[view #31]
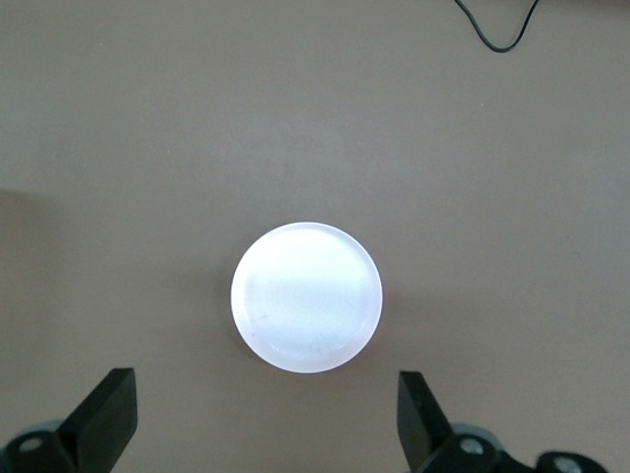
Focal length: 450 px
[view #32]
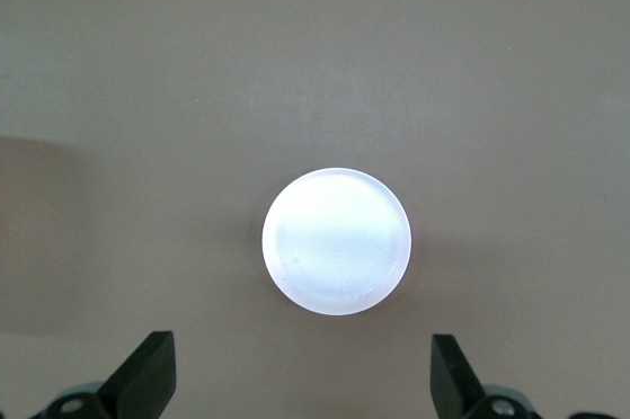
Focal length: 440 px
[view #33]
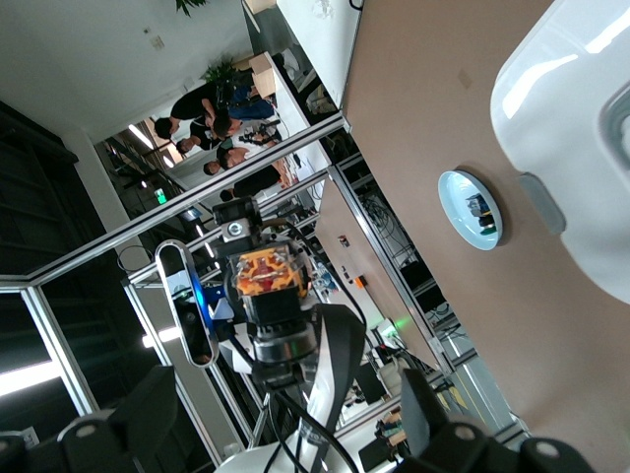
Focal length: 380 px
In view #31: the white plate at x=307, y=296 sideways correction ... right: 2.3 cm
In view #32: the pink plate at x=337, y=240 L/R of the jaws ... right
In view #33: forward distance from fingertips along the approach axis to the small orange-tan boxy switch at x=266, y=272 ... 8.3 cm
